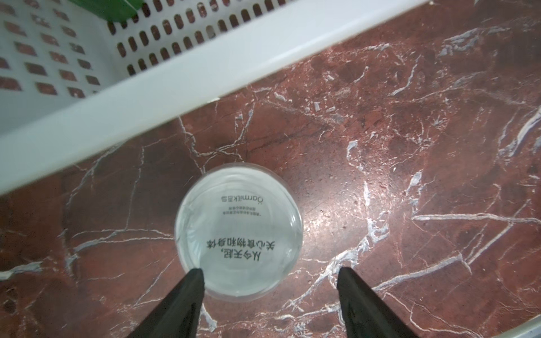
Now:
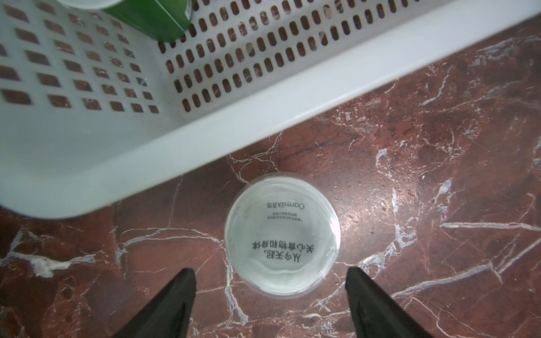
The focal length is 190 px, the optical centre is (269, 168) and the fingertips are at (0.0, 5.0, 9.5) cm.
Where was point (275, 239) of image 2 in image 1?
[233, 236]
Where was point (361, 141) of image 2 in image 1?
[332, 132]
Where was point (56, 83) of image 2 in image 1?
out of view
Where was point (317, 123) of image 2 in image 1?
[286, 114]
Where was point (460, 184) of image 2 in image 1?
[430, 175]
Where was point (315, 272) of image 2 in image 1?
[277, 270]
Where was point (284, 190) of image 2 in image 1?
[241, 182]
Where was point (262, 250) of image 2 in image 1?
[218, 249]
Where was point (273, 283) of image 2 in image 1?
[232, 285]
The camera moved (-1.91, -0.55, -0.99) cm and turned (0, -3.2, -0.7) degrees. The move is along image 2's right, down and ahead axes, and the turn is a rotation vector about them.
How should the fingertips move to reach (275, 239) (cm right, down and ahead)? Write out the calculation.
Match in image 1: (233, 236)
Lens distortion: small
Corrected for the turn = (233, 236) rotated by (0, 3.2, 0.7) degrees = (243, 235)
Parallax in x = 243 - 275 = -32 px
Pixels from centre = 243 - 269 = -26 px
Depth = (focal length · move right - pixels from centre · move ahead) / parallax = (190 · (-1.91) - (-26) · (-0.99)) / (-32) = (-362.9 - 25.74) / (-32) = -388.64 / (-32) = 12.1 cm
Right of the camera ≈ 0.4 cm
Down from the camera ≈ 4.3 cm
Offset = (right, down, depth) - fingertips = (0.4, 4.3, 12.1) - (0.0, 5.0, 9.5) = (0.4, -0.7, 2.6) cm
Between the fingers? no
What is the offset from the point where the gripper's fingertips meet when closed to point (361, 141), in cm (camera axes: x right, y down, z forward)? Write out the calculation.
Match in image 1: (332, 132)
Lens distortion: small
Corrected for the turn = (332, 132) rotated by (0, 3.2, 0.7) degrees = (344, 132)
Parallax in x = 344 - 361 = -17 px
Pixels from centre = 344 - 269 = 75 px
Depth = (focal length · move right - pixels from centre · move ahead) / parallax = (190 · (-1.91) - 75 · (-0.99)) / (-17) = (-362.9 - (-74.25)) / (-17) = -288.65 / (-17) = 17.0 cm
Right of the camera ≈ 8.2 cm
Down from the camera ≈ -2.2 cm
Offset = (right, down, depth) - fingertips = (8.2, -2.2, 17.0) - (0.0, 5.0, 9.5) = (8.2, -7.2, 7.5) cm
Between the fingers? no
